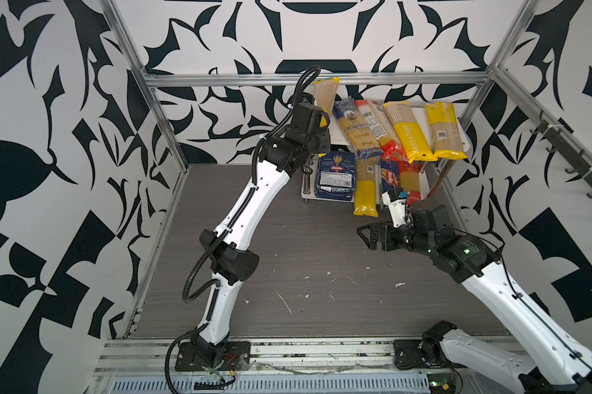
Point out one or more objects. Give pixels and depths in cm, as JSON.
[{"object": "yellow spaghetti bag short", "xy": [446, 141], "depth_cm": 77.1}, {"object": "blue Barilla pasta box", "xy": [335, 178], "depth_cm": 101.7}]
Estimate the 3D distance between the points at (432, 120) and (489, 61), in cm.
31.2
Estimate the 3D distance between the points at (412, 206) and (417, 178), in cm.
58.1
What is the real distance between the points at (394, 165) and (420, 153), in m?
0.361
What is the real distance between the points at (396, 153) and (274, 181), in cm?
39.7
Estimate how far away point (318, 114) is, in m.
0.579
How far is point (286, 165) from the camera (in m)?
0.531
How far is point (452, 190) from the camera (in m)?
1.202
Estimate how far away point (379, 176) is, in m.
1.082
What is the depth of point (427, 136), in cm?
82.9
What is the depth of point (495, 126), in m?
0.931
